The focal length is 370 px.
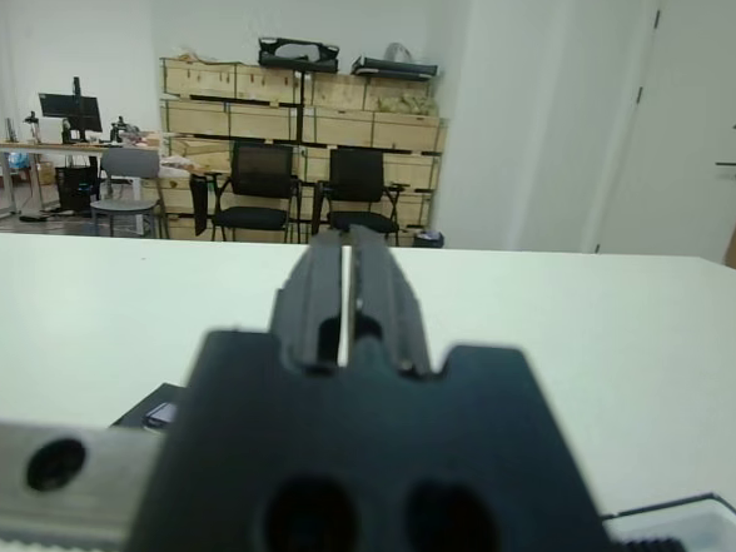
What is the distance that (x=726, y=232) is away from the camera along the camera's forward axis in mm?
2208

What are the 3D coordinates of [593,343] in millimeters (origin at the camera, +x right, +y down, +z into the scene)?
(241, 72, 416)

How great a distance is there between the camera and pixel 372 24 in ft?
9.766

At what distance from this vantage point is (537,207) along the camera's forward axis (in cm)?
301.0

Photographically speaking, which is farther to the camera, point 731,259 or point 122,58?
point 122,58

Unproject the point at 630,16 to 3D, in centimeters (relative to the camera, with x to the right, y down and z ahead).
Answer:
(184.0, -182.1, 264.1)

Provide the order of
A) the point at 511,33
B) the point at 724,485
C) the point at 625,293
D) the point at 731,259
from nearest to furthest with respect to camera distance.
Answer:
the point at 724,485, the point at 625,293, the point at 731,259, the point at 511,33

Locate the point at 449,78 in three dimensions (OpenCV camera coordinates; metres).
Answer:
(0.610, -1.481, 2.790)

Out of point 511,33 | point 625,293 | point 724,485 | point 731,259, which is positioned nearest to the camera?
point 724,485

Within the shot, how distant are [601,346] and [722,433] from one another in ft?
0.439

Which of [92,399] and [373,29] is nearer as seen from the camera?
[92,399]

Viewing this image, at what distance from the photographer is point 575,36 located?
8.732ft

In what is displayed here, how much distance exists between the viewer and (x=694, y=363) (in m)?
0.395

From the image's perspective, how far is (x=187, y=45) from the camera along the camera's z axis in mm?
2863

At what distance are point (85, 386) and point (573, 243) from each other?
11.245 feet

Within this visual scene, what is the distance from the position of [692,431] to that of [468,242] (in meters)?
2.847

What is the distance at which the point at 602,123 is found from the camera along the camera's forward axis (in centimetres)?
284.9

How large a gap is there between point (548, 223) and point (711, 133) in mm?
1075

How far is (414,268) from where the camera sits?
598 mm

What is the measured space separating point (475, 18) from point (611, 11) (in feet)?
3.156

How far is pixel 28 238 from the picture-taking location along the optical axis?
21.75 inches

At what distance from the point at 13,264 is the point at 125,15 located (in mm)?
3759

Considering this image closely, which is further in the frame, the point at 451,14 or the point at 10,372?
the point at 451,14
